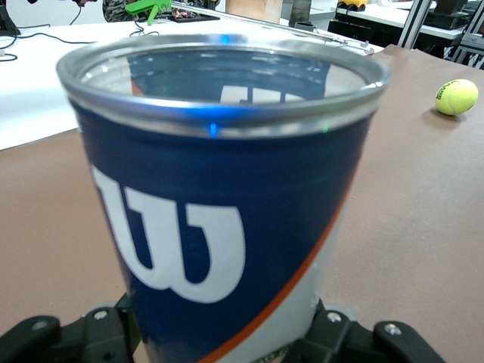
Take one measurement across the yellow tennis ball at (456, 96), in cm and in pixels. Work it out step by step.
Physical size ≈ 6.8 cm
Opposite edges: (456, 79), (456, 114)
Size in the image = 114 − 79 = 35 px
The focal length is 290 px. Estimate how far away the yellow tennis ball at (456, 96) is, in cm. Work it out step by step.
Distance from the camera = focal length × physical size ÷ size in the image = 290 × 6.8 ÷ 35 = 56.3 cm
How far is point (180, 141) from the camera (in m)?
0.060
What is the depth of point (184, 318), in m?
0.086
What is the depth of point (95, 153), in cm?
7.1
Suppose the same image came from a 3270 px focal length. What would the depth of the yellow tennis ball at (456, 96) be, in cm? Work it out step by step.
Distance from the camera = focal length × physical size ÷ size in the image = 3270 × 6.8 ÷ 35 = 635.3 cm
